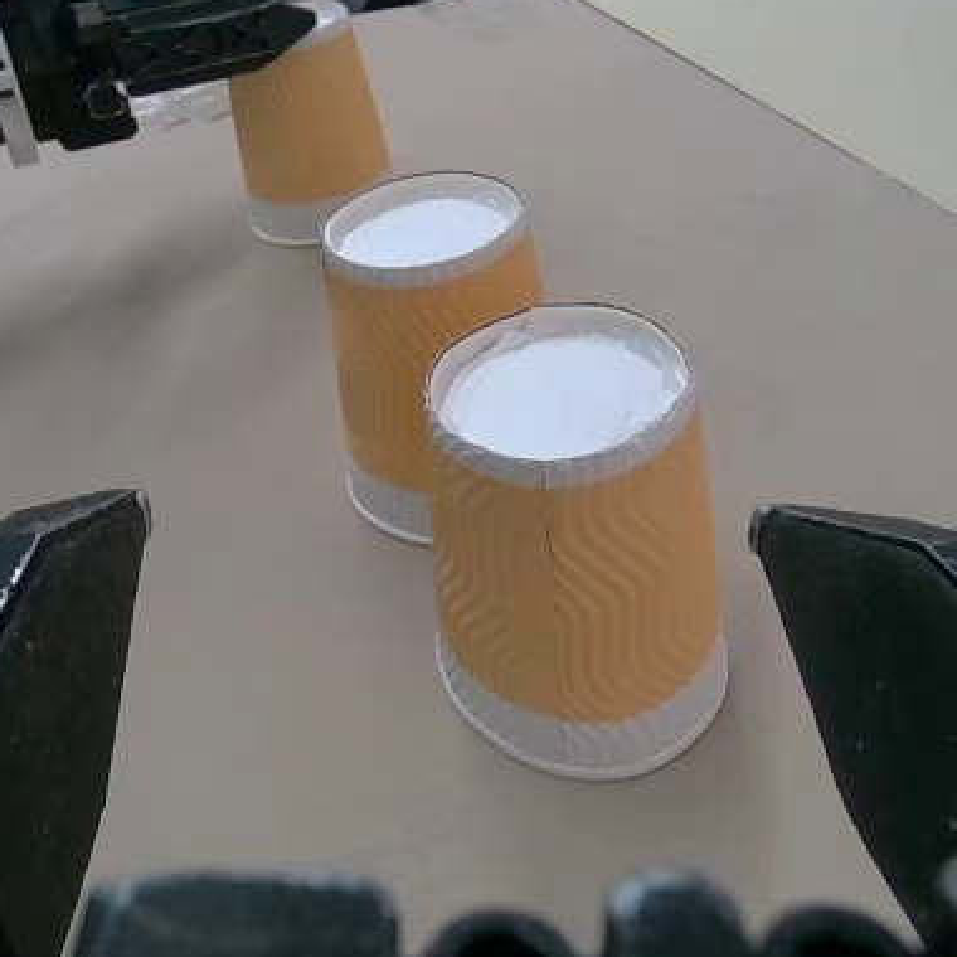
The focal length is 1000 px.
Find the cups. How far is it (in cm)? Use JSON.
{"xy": [567, 547], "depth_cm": 18.7}
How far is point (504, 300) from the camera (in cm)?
25.1
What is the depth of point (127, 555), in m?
0.096
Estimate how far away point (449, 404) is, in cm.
19.9
